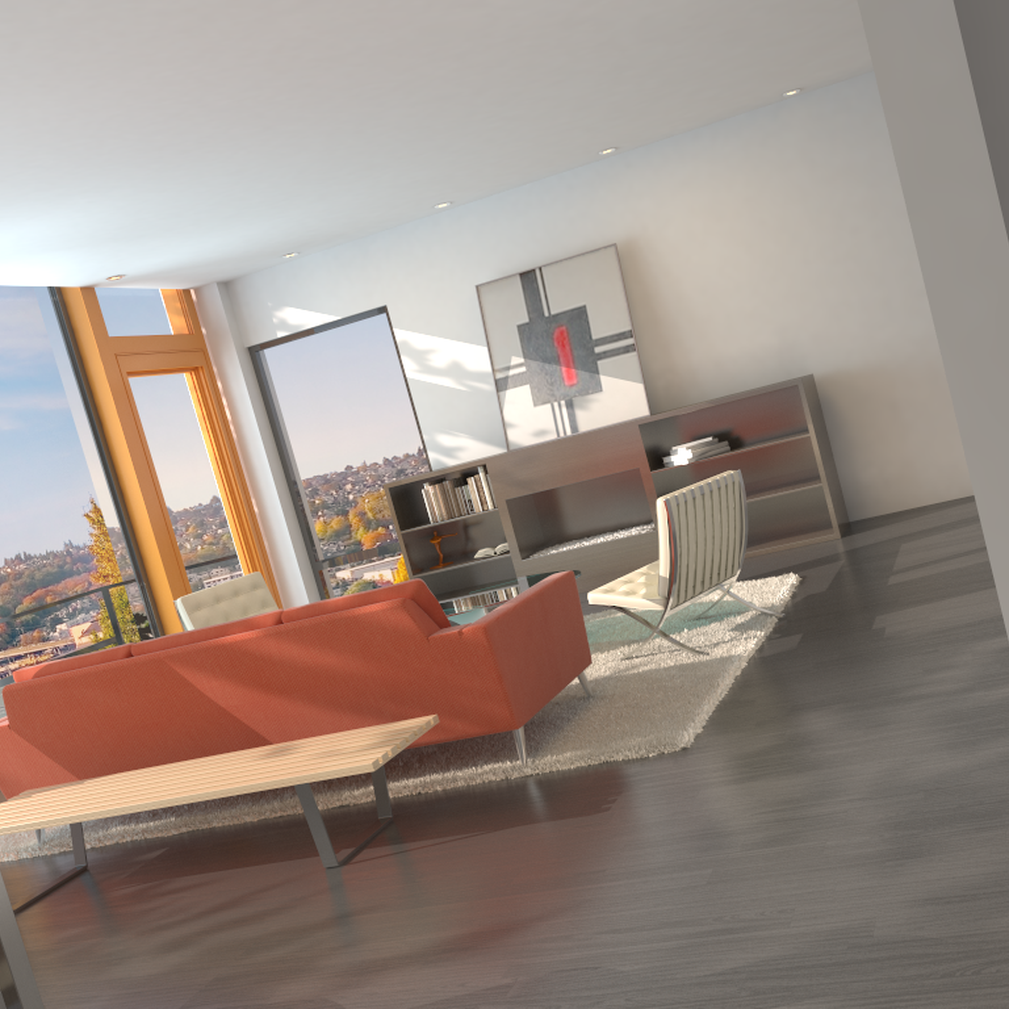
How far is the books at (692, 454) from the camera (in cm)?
861.5
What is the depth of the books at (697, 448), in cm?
860.9
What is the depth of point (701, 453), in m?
8.593
